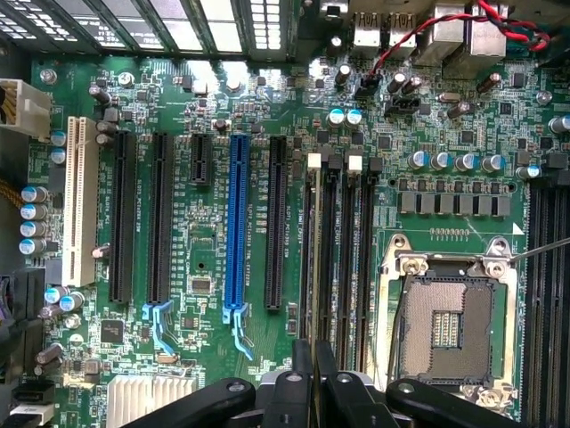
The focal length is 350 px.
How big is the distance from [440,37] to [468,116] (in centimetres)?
4.9

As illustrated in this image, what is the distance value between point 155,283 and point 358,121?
5.41 inches

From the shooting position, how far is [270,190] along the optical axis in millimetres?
189

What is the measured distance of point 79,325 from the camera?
0.623 feet

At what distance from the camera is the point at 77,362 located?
0.189 meters

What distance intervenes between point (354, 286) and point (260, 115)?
0.350ft

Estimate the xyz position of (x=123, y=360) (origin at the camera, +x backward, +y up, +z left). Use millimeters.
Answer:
(-190, -78, 88)

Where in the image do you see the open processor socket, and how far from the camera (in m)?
(443, 325), 0.191 m

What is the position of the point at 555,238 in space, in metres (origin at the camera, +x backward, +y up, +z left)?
(-0.189, -0.011, -0.148)

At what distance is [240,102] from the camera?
0.192 meters

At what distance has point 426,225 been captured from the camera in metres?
0.192

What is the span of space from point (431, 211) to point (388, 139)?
0.045m

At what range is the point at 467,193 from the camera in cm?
19.2

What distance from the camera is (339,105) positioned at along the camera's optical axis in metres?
0.192

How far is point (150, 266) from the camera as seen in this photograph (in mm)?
187

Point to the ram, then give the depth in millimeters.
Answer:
(313, 251), 190 millimeters

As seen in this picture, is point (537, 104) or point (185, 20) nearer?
point (185, 20)

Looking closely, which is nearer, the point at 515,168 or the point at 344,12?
the point at 344,12

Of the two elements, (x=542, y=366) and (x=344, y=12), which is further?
(x=542, y=366)
